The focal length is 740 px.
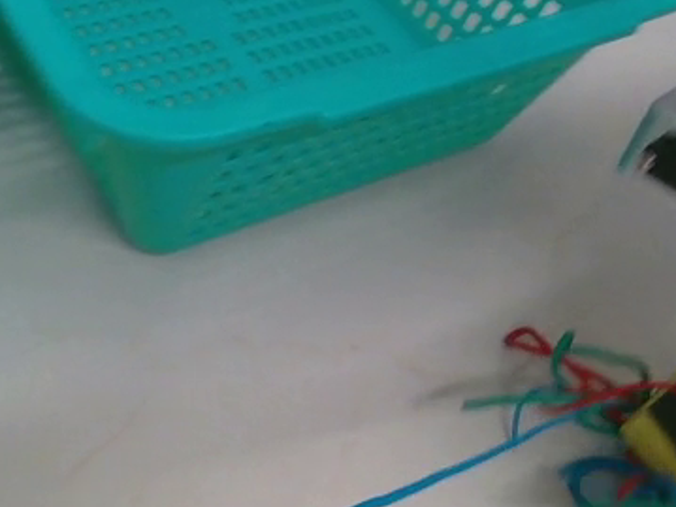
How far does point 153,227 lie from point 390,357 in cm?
10.2

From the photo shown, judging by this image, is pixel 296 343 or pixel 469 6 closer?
pixel 296 343

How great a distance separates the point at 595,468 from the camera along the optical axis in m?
0.281

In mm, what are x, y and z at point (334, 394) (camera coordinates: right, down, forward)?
(-2, 52, 270)

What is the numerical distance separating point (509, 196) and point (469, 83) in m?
0.133

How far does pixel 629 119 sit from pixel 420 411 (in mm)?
230

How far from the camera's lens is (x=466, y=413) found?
0.921 feet

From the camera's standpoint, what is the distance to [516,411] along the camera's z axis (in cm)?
28.7

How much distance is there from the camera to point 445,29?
393 millimetres

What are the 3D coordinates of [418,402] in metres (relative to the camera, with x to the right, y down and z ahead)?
(0.029, 0.055, 0.278)

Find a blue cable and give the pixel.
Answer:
[428,483]

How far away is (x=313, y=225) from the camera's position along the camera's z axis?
0.317 m

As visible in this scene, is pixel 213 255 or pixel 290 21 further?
pixel 290 21

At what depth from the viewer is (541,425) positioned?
0.286m

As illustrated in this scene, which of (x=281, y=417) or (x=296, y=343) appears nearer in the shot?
(x=281, y=417)

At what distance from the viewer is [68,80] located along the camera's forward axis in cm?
18.6

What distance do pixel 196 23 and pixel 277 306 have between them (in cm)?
16.9

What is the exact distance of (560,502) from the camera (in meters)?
0.269
